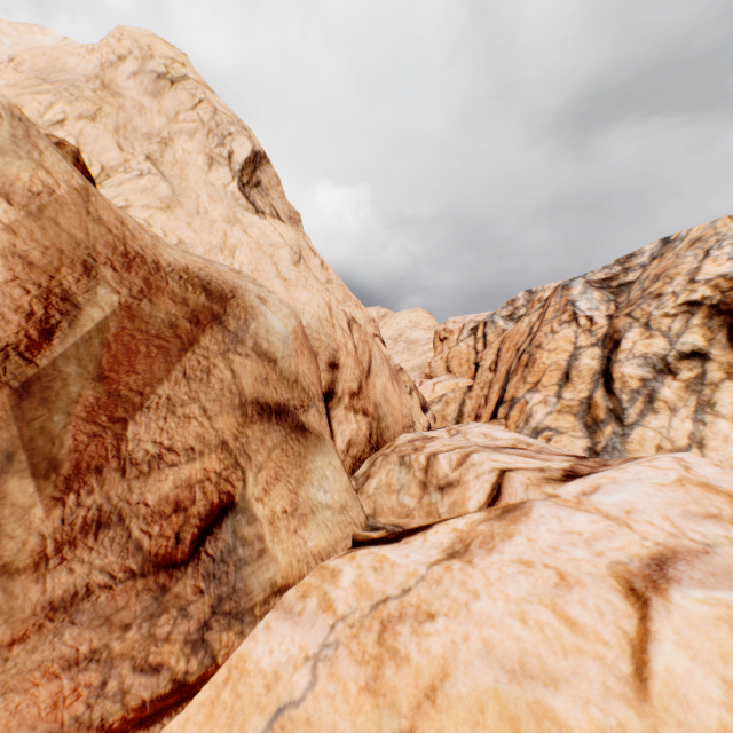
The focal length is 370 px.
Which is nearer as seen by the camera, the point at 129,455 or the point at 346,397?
the point at 129,455

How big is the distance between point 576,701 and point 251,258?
9.64 m

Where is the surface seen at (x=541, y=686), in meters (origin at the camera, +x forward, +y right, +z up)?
(2.83, 1.35, -2.48)

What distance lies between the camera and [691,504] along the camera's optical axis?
13.0 ft

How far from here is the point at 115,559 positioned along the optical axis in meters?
3.30

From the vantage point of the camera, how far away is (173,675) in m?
3.72

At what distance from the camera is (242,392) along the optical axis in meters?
5.59

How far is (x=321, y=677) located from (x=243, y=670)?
977 millimetres

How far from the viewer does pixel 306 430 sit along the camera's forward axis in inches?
263

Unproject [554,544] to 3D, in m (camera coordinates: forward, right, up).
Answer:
(3.75, 1.93, -1.82)

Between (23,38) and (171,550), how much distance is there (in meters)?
17.8

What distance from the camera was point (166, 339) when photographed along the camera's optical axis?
15.9ft

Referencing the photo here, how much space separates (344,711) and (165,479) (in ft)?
9.29

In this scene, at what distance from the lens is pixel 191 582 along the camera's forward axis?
3.89 m

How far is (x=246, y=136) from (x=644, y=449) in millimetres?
17183

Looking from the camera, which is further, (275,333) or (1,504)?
(275,333)

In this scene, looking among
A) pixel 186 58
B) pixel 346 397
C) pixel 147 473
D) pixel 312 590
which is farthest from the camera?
pixel 186 58

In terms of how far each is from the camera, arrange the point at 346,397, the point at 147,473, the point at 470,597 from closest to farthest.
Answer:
the point at 470,597
the point at 147,473
the point at 346,397

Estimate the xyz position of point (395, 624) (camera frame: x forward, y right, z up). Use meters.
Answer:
(3.77, 0.30, -2.65)

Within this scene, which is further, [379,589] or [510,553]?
[379,589]

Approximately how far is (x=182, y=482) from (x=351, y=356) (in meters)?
6.36

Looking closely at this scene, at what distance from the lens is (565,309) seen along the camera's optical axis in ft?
60.4

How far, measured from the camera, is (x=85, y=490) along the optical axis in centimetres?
333
